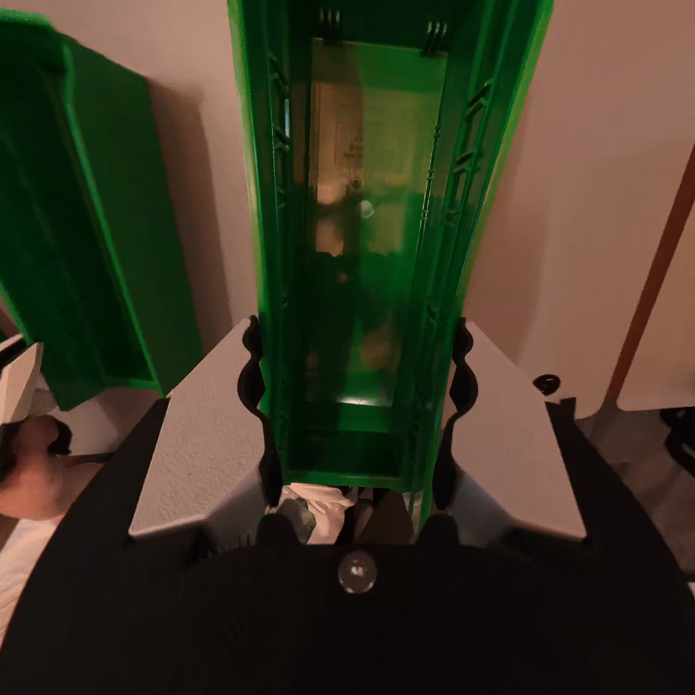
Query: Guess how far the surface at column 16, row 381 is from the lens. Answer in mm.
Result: That's 262 mm.
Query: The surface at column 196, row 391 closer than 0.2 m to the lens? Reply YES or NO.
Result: YES
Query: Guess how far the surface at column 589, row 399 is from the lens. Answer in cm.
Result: Roughly 40.4 cm.
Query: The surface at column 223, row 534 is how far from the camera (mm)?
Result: Looks like 66 mm.
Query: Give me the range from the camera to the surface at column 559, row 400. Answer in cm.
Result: Depth: 40.5 cm.
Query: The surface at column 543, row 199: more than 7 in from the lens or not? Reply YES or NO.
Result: YES
